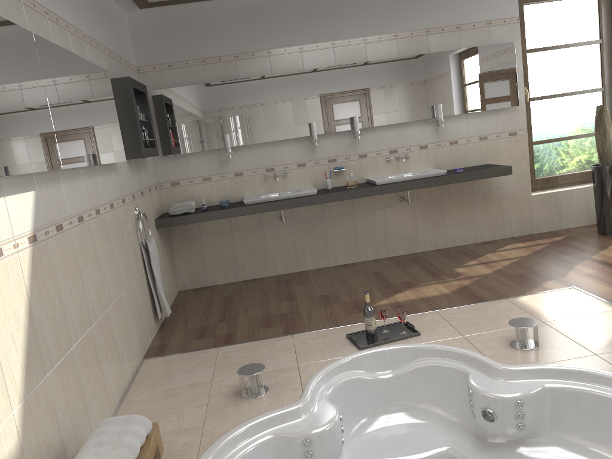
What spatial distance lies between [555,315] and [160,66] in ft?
12.6

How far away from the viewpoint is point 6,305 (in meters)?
1.89

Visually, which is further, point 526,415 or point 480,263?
point 480,263

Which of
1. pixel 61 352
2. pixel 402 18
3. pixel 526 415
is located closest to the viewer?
pixel 61 352

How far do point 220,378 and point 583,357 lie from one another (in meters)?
1.94

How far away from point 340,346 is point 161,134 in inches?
108

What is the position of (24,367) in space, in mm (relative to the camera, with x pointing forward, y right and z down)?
(1950, -1037, 507)

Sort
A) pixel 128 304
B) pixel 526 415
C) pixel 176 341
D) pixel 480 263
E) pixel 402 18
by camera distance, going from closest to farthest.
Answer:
pixel 526 415 → pixel 128 304 → pixel 176 341 → pixel 480 263 → pixel 402 18

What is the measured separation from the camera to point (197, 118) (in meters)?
4.86

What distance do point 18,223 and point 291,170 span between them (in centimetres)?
323

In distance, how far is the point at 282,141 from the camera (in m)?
5.05

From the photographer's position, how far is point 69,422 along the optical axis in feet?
7.40

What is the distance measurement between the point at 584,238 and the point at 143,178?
4.02 m

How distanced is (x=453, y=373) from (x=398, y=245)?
249 cm

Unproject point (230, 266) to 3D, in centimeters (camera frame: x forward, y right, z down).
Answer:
(519, -74, 37)

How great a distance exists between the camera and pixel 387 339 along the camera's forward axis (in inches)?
128

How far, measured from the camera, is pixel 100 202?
3.14 meters

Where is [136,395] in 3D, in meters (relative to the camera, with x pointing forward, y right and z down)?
(2.99, -0.96, 0.94)

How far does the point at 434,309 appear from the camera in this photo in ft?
12.1

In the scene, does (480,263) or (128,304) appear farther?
(480,263)

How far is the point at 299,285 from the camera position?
15.7 feet

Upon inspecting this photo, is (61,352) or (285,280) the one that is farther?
(285,280)

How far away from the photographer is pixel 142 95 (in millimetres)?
4369
